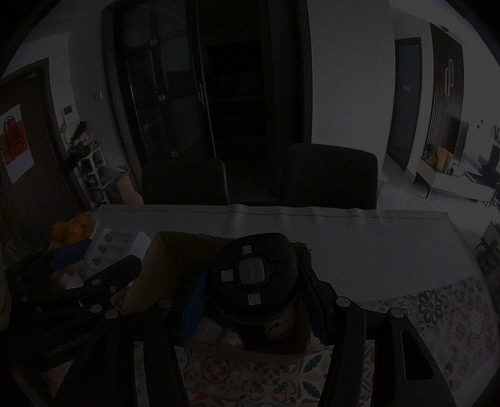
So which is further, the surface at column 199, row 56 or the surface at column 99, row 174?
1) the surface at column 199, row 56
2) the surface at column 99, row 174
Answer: 2
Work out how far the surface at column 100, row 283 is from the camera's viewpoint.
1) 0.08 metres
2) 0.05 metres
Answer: 1
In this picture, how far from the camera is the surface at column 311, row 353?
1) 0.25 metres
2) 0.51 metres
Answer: 1
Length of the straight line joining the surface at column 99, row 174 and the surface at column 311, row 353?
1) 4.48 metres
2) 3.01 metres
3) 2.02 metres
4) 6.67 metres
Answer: 3
